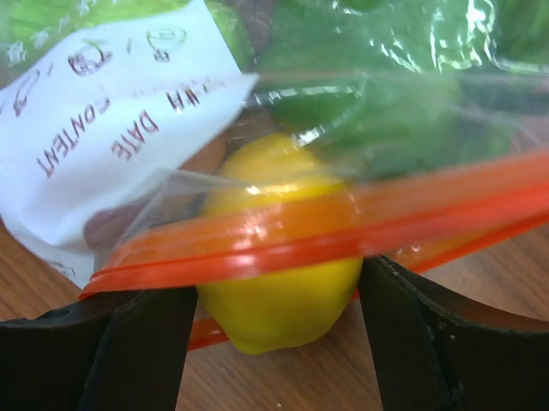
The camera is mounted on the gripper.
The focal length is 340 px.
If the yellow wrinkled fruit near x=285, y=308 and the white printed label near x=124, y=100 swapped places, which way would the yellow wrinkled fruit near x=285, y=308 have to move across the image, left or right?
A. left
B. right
A
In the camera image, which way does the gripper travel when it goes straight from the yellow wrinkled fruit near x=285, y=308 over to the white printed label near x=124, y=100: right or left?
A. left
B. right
A
